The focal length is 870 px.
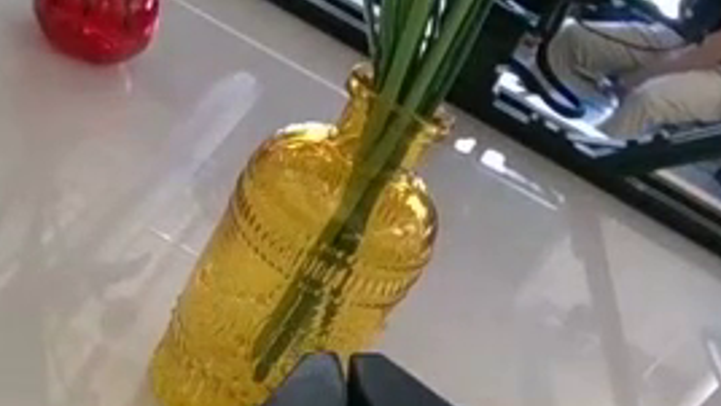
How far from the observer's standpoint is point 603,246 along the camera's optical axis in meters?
0.65

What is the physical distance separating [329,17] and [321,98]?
0.509 ft

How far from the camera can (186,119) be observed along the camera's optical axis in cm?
47.7

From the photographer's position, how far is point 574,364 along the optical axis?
1.548ft

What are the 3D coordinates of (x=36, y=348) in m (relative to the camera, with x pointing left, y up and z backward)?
(0.110, -0.049, -0.282)

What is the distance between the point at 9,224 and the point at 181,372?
103 millimetres

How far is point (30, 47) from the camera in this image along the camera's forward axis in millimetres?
456

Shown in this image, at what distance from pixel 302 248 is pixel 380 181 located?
0.096 feet

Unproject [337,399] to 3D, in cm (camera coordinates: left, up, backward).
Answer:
(0.3, -2.0, -9.0)

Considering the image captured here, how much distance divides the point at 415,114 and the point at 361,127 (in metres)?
0.01

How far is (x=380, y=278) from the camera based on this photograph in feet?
0.81

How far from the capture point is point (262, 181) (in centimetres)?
25.0

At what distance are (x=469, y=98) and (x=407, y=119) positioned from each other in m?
0.53

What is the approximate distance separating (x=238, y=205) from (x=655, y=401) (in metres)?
0.32

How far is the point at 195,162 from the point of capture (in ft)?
1.45

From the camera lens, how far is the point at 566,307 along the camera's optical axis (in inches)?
20.65

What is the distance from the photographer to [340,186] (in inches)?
9.43

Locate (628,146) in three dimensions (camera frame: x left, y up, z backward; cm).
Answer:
(-22.0, 4.6, -75.8)
